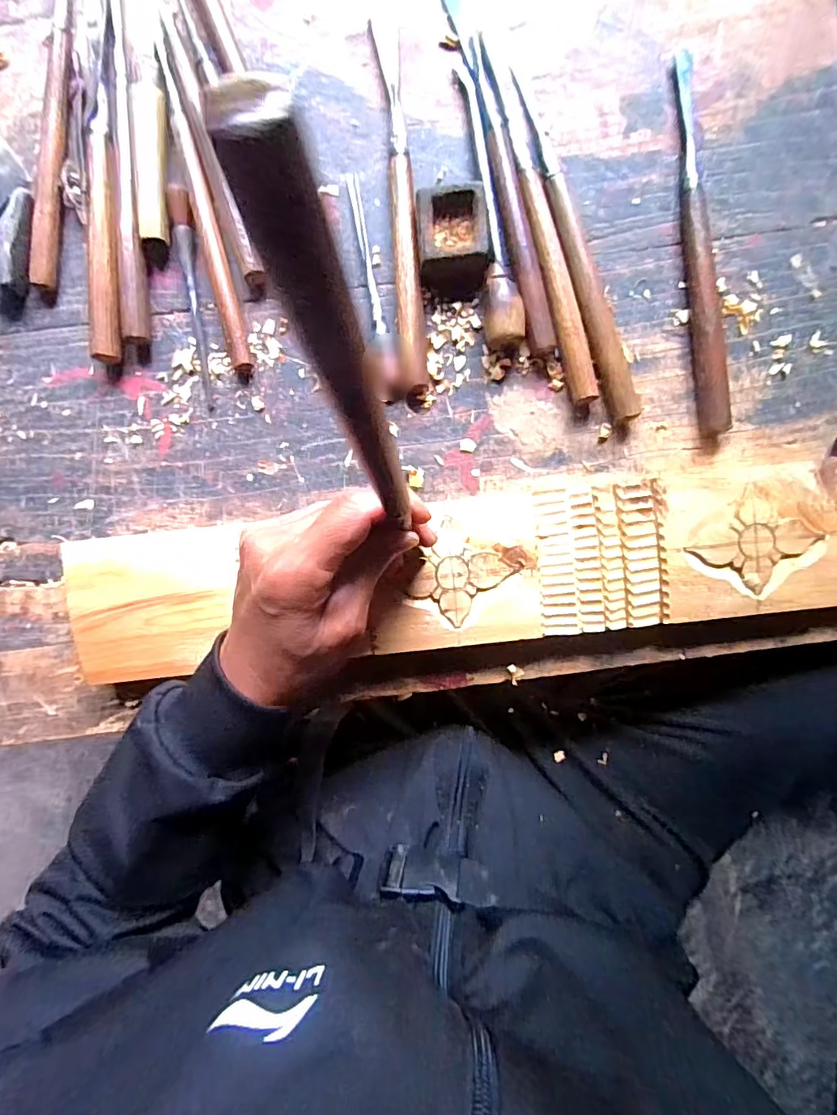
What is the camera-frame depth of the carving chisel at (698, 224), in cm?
33.8
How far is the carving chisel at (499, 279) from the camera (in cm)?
33.5
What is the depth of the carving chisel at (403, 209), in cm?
34.2
